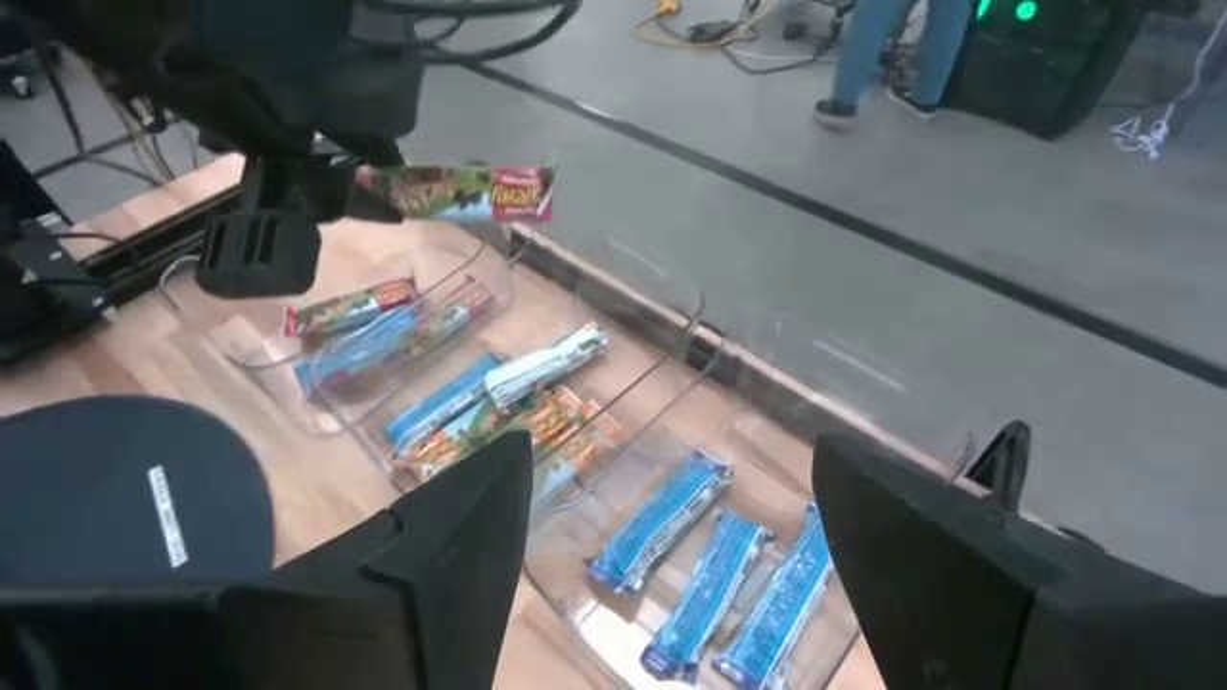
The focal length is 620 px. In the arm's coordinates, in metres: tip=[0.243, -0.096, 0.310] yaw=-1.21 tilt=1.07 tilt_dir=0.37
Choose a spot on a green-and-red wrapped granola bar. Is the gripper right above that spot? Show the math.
Green-and-red wrapped granola bar: at (457, 188)
Where the gripper would land: below the picture
Error right in the picture ≈ -0.108 m
Error up in the picture ≈ 0.253 m
Picture right, in the arm's axes = (cos(yaw), sin(yaw)) = (cos(-1.21), sin(-1.21)) = (0.353, -0.936)
Picture up, in the arm's axes = (-sin(yaw), cos(yaw)) = (0.936, 0.353)
Move = error right * picture right + error up * picture up = -0.108 * (0.353, -0.936) + 0.253 * (0.936, 0.353) = (0.199, 0.190) m
Goal = tip + move = (0.243, -0.096) + (0.199, 0.190) = (0.442, 0.094) m
Distance to move = sqrt(0.199^2 + 0.190^2) = 0.275 m
Lined up (within 0.02 m)? 0.275 >= 0.02, so no
